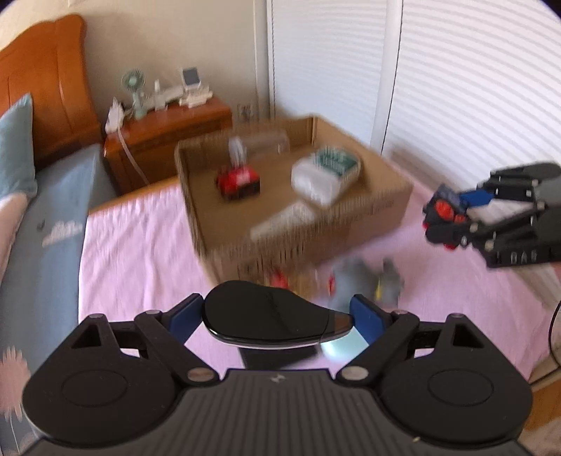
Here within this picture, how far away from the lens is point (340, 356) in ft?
0.687

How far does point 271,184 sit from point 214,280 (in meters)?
0.196

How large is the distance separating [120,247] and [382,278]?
13.25 inches

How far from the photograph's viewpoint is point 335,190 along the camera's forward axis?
0.320 meters

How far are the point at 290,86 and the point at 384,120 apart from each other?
59.3 cm

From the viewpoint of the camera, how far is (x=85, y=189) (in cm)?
58.0

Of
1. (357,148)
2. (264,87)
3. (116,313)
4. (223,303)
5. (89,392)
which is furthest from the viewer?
(264,87)

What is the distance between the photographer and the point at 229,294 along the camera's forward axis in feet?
0.468

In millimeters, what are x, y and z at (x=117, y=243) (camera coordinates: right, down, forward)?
(-232, 11, 326)

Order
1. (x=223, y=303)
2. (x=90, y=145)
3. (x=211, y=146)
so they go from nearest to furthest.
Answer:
(x=223, y=303) < (x=211, y=146) < (x=90, y=145)

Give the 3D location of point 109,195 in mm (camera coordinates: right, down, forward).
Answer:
(-554, -132, 725)

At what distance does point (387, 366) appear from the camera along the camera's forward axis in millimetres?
63

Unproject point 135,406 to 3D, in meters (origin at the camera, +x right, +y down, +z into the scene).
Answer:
(-0.032, 0.038, 0.043)

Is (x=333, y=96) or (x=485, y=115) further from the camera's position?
(x=333, y=96)

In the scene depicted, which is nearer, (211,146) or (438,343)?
(438,343)

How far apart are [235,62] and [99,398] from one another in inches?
53.59

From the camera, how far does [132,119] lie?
854 millimetres

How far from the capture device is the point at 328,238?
10.47 inches

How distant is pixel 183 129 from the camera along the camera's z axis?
803mm

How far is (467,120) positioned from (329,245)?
18.01 inches

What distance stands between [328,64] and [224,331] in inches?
36.93

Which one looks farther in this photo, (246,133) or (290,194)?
(246,133)

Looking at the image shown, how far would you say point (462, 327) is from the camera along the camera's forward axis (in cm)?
7.5
